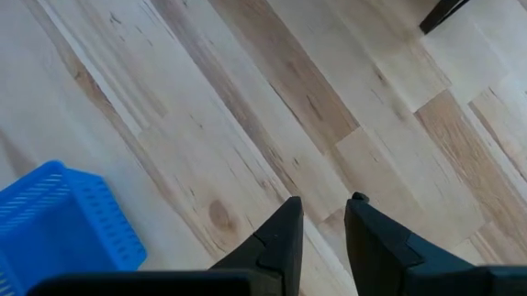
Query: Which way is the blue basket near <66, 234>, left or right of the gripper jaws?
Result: Left
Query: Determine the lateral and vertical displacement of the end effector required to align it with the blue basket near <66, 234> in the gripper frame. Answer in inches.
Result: 9.0 inches left and 4.3 inches down
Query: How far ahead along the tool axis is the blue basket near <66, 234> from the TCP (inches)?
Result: 5.4 inches
